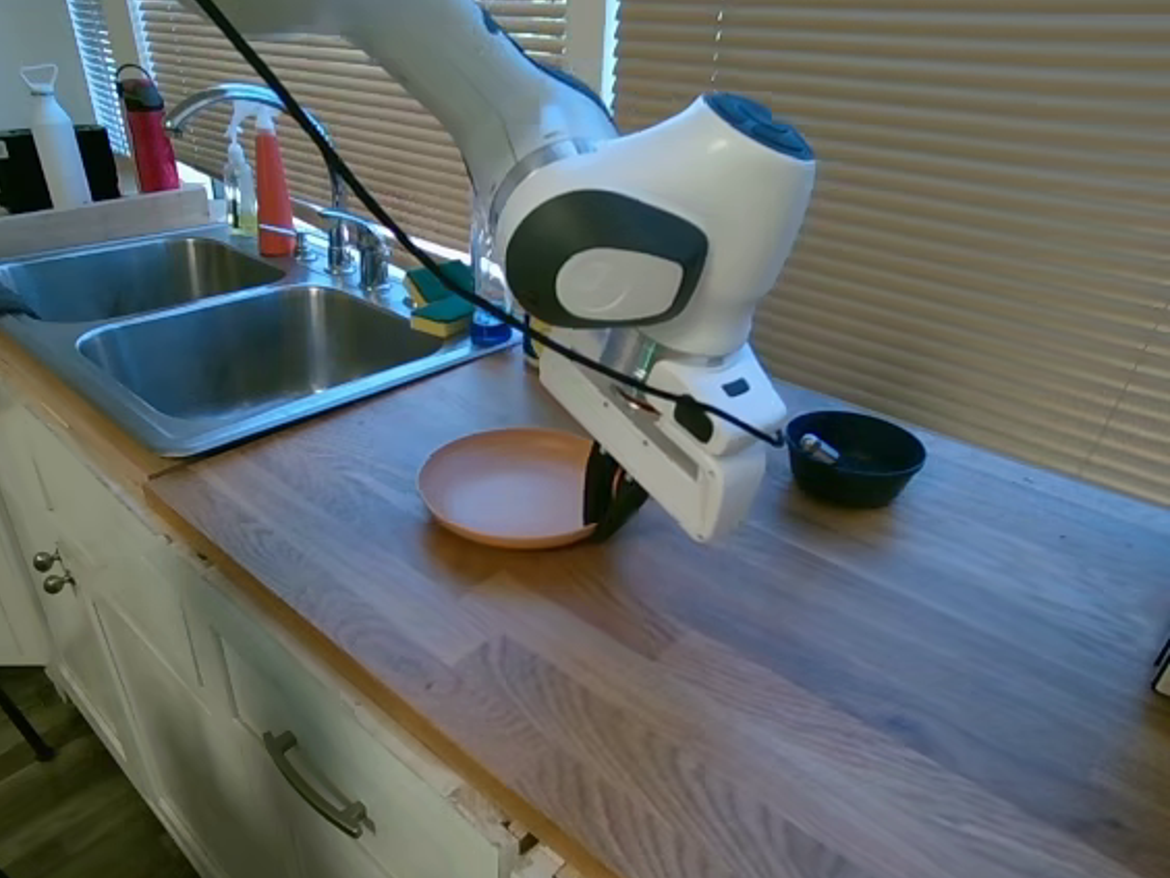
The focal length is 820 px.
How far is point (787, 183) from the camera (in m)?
0.426
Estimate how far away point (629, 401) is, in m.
0.549
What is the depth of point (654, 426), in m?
0.559
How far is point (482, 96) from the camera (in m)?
0.474
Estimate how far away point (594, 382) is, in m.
0.595
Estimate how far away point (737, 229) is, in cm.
43.7
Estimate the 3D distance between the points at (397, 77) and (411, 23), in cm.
3.3
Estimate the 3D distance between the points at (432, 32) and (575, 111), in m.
0.090
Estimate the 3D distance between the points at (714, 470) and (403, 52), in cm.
29.9
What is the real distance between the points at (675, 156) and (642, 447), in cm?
20.8
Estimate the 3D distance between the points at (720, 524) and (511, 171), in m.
0.254
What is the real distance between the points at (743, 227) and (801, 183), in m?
0.036
